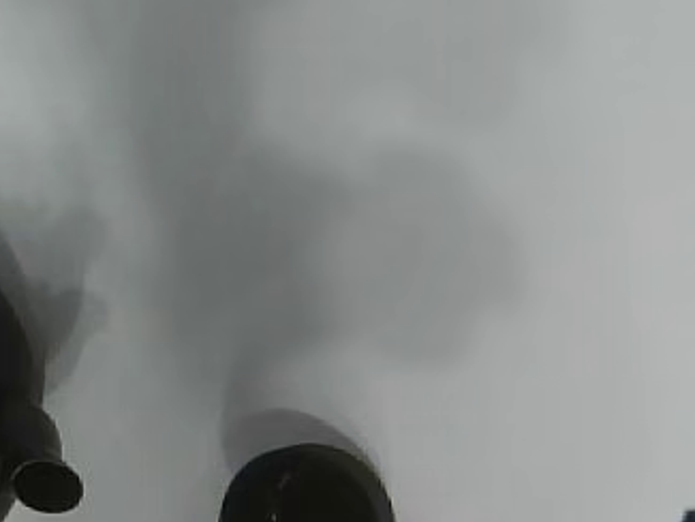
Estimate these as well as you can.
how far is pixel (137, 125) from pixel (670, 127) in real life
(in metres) 0.167m.
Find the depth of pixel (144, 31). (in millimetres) 357mm.
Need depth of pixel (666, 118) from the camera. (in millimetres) 305mm.
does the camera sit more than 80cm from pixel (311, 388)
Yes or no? No.
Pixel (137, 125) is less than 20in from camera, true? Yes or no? Yes.
